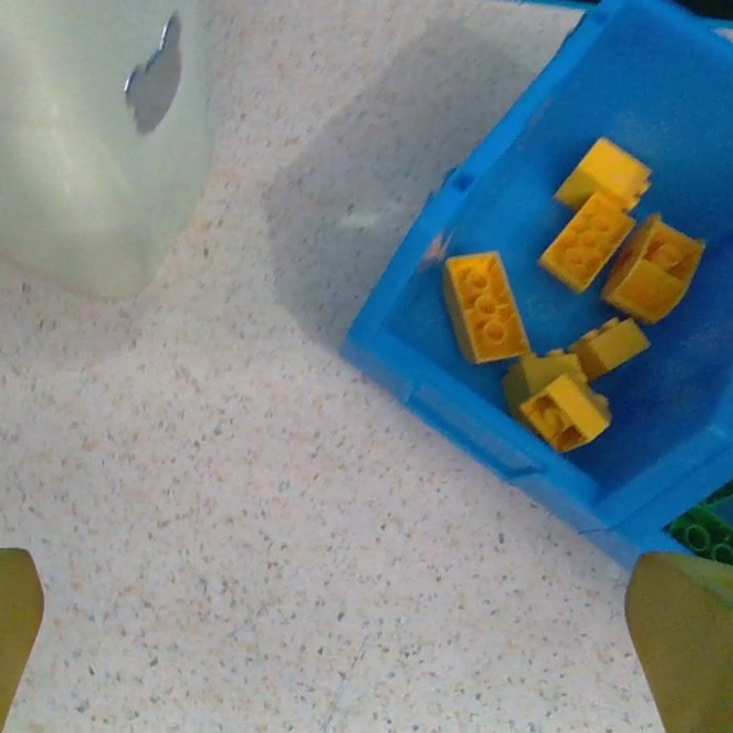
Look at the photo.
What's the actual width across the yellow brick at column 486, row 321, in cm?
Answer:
3.7 cm
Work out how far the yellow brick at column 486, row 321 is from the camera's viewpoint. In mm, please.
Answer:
337 mm
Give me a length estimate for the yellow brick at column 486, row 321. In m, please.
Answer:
0.064 m
